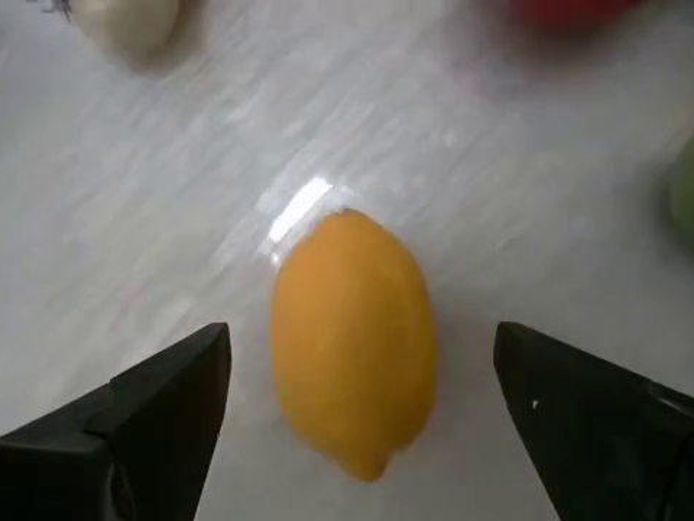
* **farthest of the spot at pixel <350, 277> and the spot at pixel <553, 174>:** the spot at pixel <553, 174>
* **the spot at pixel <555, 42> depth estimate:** 18.3 centimetres
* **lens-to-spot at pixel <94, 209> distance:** 18.5 centimetres
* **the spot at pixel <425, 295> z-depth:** 14.3 centimetres
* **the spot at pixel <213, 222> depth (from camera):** 18.3 centimetres
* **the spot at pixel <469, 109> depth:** 18.3 centimetres
